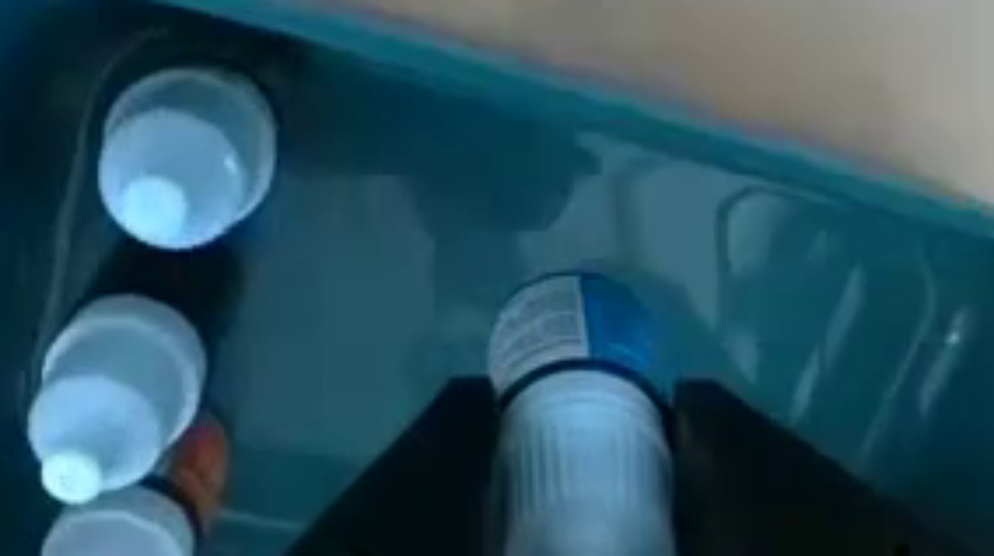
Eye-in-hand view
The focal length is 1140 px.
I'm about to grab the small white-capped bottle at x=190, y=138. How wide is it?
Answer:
Approx. 1.8 cm
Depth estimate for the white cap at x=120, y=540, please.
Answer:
Approx. 13.3 cm
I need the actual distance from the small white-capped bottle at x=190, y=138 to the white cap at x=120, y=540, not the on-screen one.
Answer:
Approx. 5.2 cm
